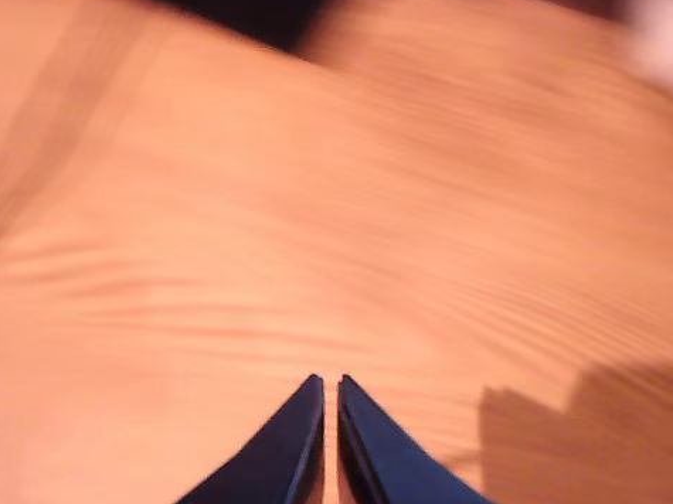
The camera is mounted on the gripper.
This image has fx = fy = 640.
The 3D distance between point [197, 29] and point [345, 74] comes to 0.087 m.
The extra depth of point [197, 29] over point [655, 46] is 0.046 m.
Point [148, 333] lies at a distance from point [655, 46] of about 0.264 m.
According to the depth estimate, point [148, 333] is 0.278 m from the camera.
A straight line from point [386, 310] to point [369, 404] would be 0.162 m long.
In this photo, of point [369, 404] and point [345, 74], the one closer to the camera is point [369, 404].
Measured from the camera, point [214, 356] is 0.272 m away.
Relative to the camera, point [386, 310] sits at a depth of 0.276 m.
